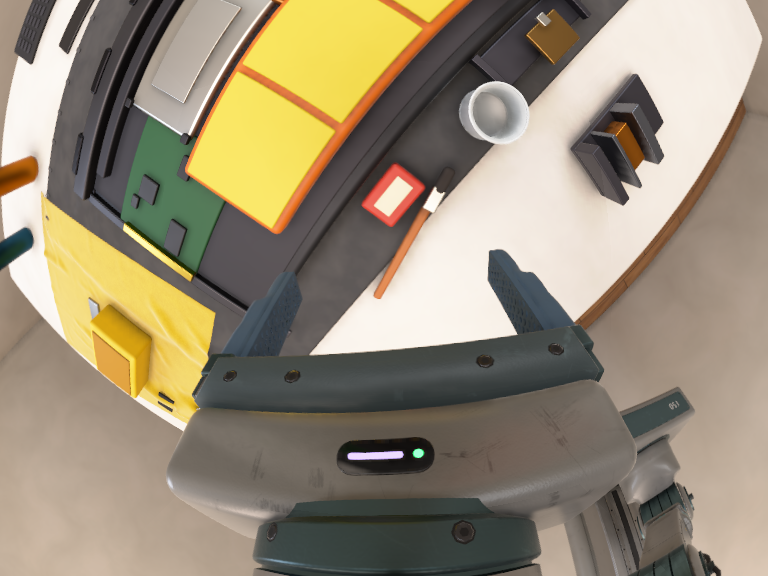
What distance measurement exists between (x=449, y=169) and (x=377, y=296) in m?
0.19

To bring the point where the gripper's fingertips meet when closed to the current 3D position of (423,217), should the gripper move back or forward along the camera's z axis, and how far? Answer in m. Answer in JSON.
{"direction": "forward", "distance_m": 0.172}

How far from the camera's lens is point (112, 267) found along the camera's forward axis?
380mm

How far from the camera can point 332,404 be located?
0.208 ft

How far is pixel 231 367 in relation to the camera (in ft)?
0.25

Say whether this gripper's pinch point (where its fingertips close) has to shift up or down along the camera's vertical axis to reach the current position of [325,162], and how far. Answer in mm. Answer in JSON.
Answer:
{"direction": "up", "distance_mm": 120}

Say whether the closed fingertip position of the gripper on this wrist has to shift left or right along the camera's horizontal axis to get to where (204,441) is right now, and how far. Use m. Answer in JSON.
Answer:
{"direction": "left", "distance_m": 0.048}

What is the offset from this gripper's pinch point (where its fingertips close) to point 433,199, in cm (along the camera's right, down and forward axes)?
(5.2, -9.3, 15.2)

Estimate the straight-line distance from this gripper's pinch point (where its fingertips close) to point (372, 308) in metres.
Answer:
0.27

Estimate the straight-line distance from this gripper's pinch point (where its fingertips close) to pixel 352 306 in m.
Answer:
0.27

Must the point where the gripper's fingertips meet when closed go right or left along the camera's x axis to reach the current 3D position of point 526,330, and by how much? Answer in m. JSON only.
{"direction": "right", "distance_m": 0.054}

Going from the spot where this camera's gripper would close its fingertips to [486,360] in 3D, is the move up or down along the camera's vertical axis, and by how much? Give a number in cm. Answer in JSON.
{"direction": "down", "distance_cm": 2.6}

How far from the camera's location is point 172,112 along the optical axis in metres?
0.24

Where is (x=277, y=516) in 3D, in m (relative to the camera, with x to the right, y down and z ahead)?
(-0.021, 0.044, 0.041)

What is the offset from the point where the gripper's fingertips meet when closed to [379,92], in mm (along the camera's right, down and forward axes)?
(-9, -180, 71)

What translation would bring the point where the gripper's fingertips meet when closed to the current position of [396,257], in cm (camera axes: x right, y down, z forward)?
(1.1, -3.1, 20.0)

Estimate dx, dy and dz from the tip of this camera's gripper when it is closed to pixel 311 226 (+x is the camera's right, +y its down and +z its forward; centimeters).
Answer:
(-9.0, -6.5, 16.5)

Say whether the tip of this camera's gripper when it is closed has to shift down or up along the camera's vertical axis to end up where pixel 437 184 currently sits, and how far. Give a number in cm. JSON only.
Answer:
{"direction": "up", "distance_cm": 10.8}
